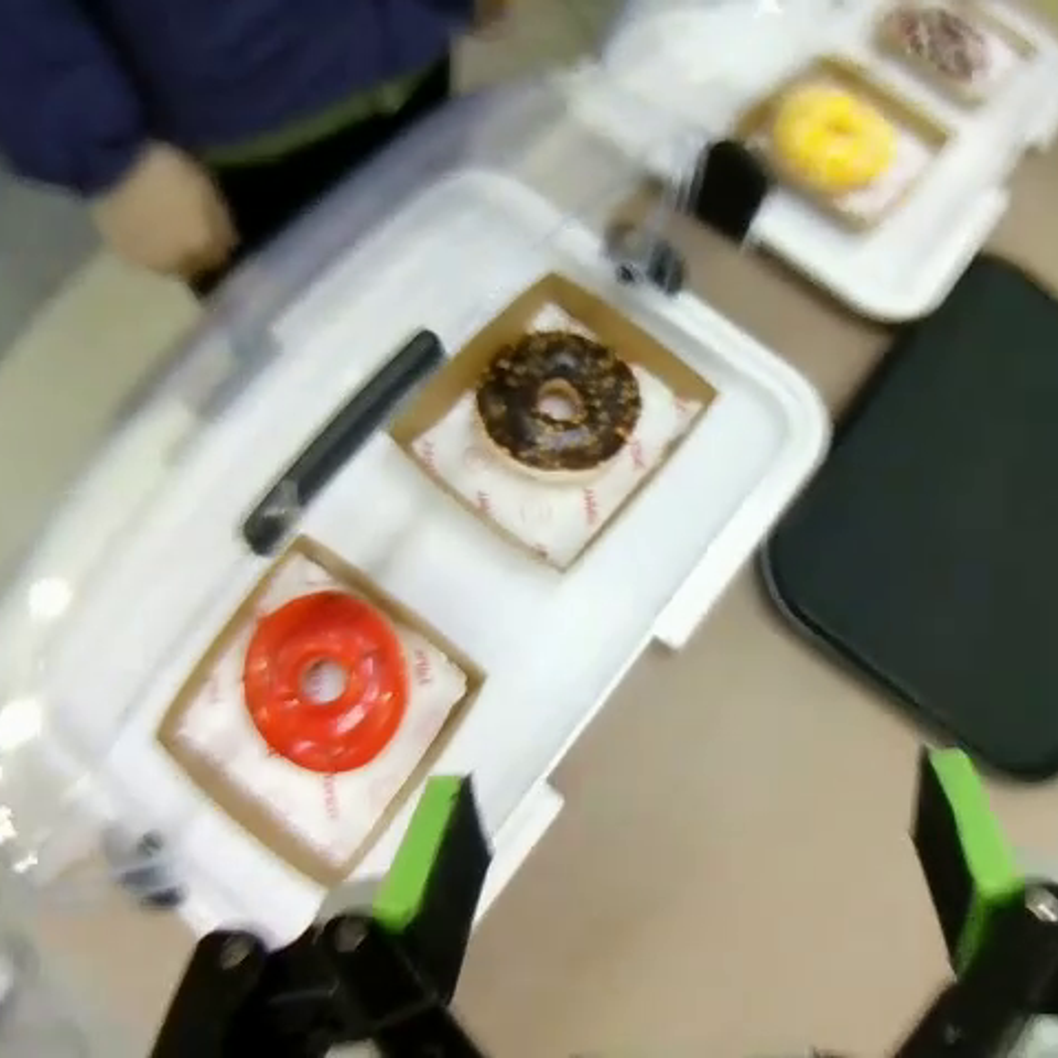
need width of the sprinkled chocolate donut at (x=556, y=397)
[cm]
It measures about 8.8 centimeters.
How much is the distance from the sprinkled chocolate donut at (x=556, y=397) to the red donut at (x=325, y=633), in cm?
Somewhere around 18.1 centimeters.
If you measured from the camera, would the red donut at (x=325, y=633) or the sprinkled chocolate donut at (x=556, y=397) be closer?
the red donut
